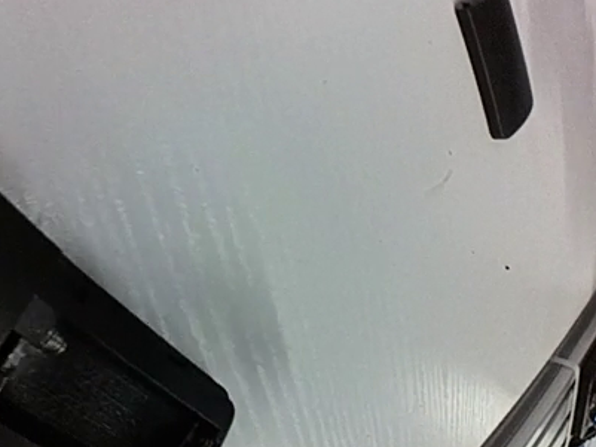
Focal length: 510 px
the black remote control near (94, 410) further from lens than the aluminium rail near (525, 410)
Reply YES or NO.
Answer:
NO
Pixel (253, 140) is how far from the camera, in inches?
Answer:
It's 4.5 inches away.
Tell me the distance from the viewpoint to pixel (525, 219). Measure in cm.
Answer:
Roughly 22.3 centimetres.
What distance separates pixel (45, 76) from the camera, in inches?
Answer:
It's about 3.2 inches away.
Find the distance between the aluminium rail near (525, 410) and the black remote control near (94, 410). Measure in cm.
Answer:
It's about 26.1 centimetres.
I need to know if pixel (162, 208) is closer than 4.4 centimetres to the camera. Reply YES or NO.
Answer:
NO
